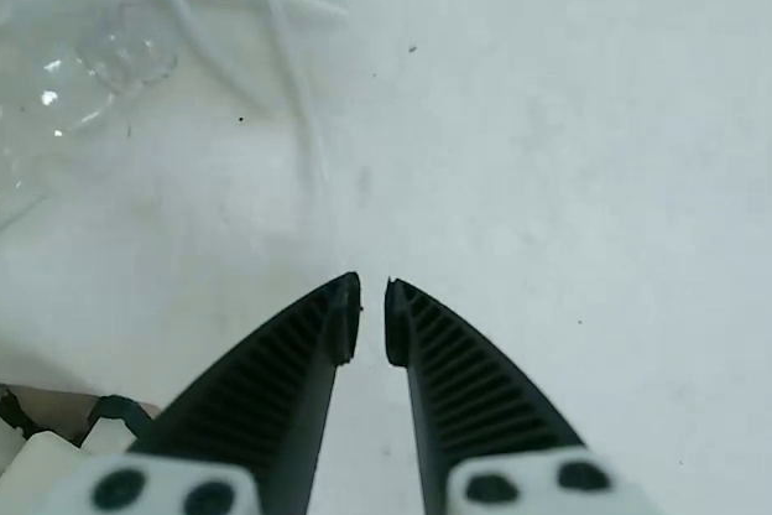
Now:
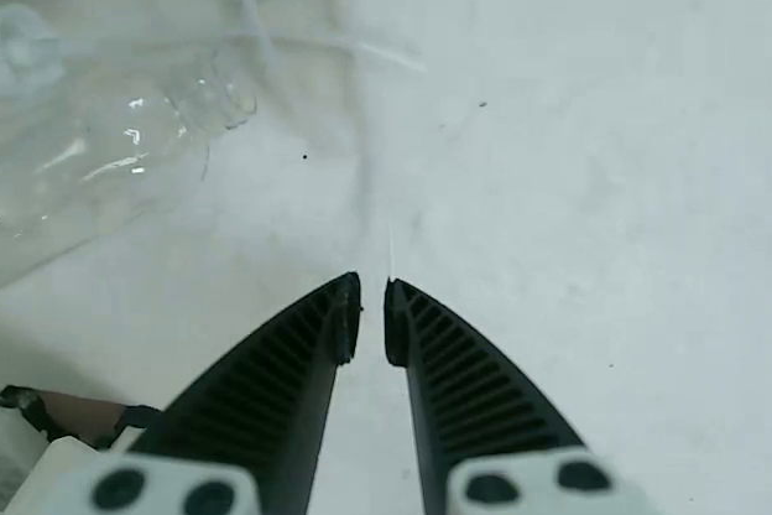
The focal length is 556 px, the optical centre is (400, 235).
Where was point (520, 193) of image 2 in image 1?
[464, 141]
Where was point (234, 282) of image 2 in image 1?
[184, 258]
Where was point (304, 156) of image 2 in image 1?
[240, 119]
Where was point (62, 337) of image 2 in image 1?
[23, 328]
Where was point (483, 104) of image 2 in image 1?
[413, 48]
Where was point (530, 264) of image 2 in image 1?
[483, 217]
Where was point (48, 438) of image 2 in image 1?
[24, 435]
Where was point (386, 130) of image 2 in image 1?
[317, 83]
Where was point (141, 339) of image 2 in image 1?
[101, 325]
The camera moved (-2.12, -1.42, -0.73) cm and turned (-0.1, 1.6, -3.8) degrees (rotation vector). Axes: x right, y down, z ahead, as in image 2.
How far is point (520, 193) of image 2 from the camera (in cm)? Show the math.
Same point in image 1: (464, 141)
Lens distortion: small
Without the rotation = (464, 141) rotated by (0.1, -1.6, 3.8) degrees = (454, 144)
Disparity in x = 454 − 520 = -66 px
Pixels from centre = 454 − 400 = 54 px
Depth = (focal length × move right − pixels from centre × move ahead) ÷ disparity = (556 × (-2.12) − 54 × (-0.73)) ÷ (-66) = (-1178.72 − (-39.42)) ÷ (-66) = -1139.3 ÷ (-66) = 17.3 cm
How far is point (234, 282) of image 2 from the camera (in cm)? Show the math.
Same point in image 1: (184, 258)
Lens distortion: small
Without the rotation = (184, 258) rotated by (0.1, -1.6, 3.8) degrees = (165, 242)
Disparity in x = 165 − 234 = -69 px
Pixels from centre = 165 − 400 = -235 px
Depth = (focal length × move right − pixels from centre × move ahead) ÷ disparity = (556 × (-2.12) − (-235) × (-0.73)) ÷ (-69) = (-1178.72 − 171.55) ÷ (-69) = -1350.27 ÷ (-69) = 19.6 cm
